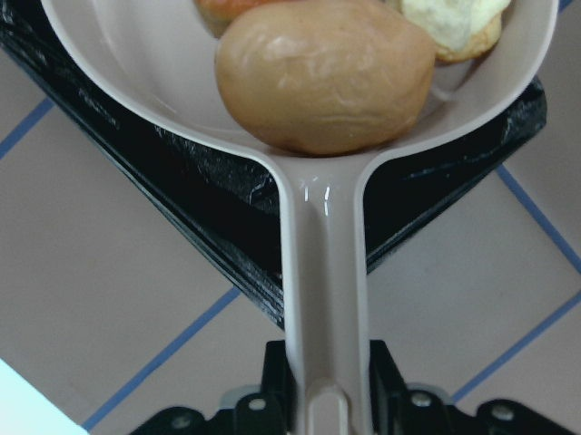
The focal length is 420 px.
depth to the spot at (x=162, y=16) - 20.0 cm
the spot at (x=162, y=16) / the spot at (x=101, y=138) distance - 10.2 cm
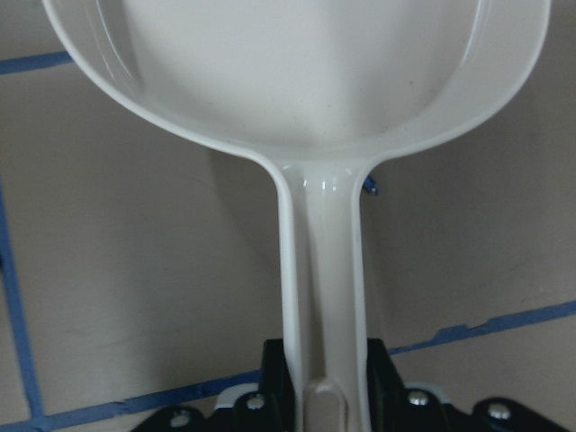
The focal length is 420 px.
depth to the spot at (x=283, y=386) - 12.7 cm
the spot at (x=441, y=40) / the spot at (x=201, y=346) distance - 23.4 cm
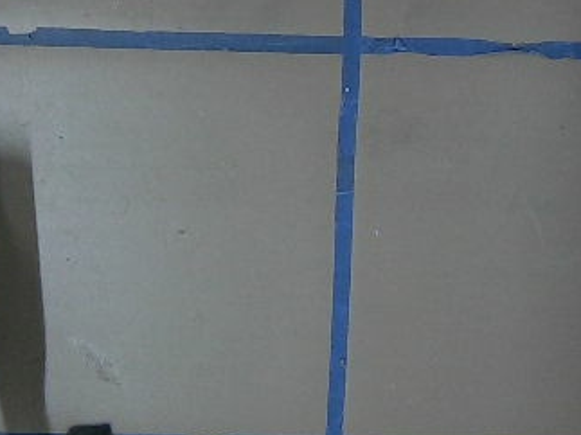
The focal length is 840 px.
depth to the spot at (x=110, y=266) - 48.8 cm
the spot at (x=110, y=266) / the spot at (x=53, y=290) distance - 3.6 cm
